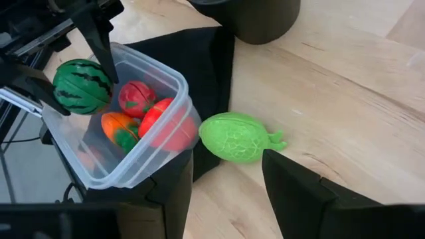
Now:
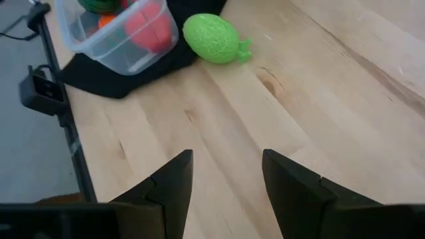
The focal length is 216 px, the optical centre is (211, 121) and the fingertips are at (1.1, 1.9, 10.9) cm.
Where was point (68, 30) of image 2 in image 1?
[90, 176]
